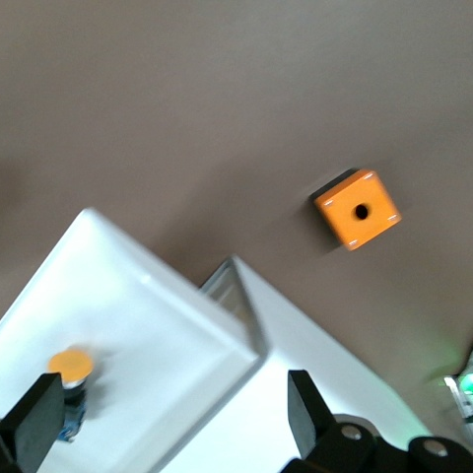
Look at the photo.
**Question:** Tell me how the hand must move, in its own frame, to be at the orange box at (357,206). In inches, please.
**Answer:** 8.4 in to the right, then 2.5 in up, then 12.8 in forward

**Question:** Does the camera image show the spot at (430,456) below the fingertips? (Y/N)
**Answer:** Y

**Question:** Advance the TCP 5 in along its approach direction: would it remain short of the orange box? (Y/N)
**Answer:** Y

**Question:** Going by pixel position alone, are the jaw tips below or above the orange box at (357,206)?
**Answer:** below

